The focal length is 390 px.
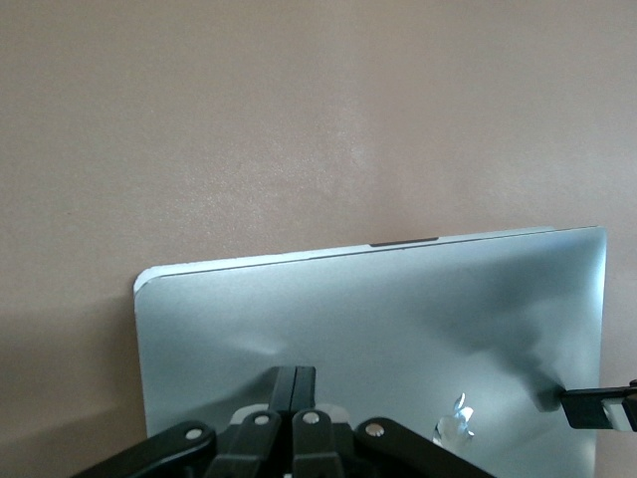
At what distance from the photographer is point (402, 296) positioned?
9.14 inches

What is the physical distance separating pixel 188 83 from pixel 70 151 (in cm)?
6.4

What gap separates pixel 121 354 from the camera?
0.560 feet

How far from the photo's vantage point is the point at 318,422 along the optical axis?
116mm

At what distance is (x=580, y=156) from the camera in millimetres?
333

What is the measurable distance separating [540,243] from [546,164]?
72 mm

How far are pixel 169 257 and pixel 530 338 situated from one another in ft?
0.823

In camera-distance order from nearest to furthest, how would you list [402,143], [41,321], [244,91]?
1. [41,321]
2. [244,91]
3. [402,143]

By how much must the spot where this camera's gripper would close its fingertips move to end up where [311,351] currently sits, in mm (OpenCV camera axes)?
(5, -5, 40)

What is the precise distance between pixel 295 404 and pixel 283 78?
0.557ft

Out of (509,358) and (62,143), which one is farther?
(509,358)

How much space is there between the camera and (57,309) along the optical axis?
0.529 feet

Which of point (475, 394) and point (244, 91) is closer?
point (244, 91)

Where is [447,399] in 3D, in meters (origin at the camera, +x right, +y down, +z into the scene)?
(0.079, 0.099, 0.242)

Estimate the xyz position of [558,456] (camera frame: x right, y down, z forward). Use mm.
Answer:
(177, 159, 285)

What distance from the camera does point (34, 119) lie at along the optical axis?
0.532 feet

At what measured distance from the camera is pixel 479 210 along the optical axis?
0.898 feet

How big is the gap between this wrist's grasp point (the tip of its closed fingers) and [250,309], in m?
0.047

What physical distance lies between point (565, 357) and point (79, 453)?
1.047 ft

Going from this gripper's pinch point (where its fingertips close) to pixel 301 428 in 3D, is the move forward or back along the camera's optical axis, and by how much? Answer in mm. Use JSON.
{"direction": "back", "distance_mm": 51}

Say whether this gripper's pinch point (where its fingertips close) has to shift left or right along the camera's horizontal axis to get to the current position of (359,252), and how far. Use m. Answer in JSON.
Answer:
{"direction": "right", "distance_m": 0.032}

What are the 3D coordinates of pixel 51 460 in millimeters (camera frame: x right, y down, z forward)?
(-111, 89, 157)

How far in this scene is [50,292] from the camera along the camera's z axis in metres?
0.161

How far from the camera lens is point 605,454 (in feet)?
1.059

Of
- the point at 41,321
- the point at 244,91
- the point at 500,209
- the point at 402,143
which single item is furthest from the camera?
the point at 500,209

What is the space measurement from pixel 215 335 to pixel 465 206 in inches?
7.33
